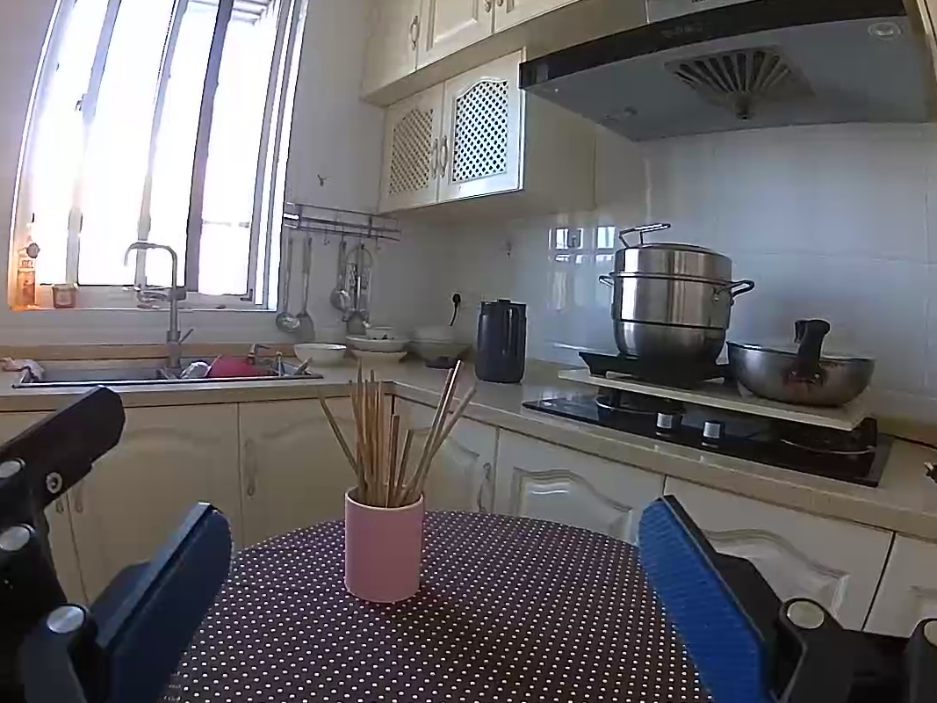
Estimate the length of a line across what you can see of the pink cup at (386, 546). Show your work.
Physical size ≈ 7.7 cm
Edge pixels: (345, 545), (421, 548)
Apparent size = √((421 - 345)² + (548 - 545)²) = 76 px
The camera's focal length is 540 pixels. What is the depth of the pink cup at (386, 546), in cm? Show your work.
Depth = focal length × physical size / apparent size = 540 × 7.7 / 76 = 54.7 cm
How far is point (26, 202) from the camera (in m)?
1.276
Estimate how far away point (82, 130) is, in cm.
137.4
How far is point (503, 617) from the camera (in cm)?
49.2
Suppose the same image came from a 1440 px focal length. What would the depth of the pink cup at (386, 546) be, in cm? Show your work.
Depth = focal length × physical size / apparent size = 1440 × 7.7 / 76 = 145.9 cm
